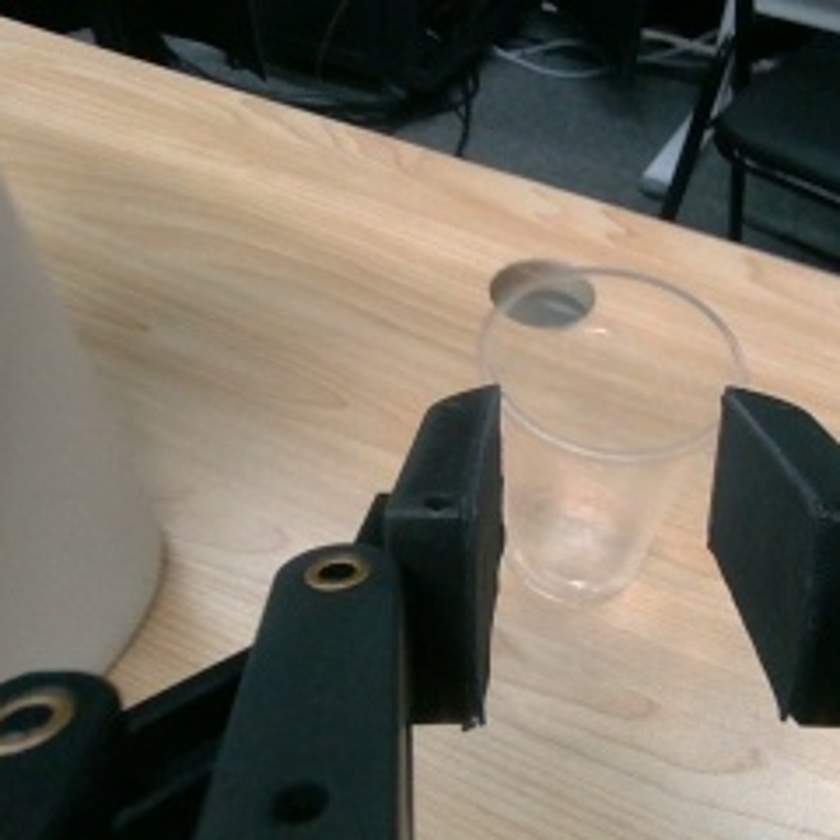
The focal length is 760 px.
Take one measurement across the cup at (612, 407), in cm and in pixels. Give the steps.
Physical size ≈ 10.3 cm
Opposite edges: (612, 267), (612, 593)
Size in pixels = 593 − 267 = 326 px
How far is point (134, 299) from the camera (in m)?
0.34
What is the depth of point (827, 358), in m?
0.34
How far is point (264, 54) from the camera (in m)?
1.48
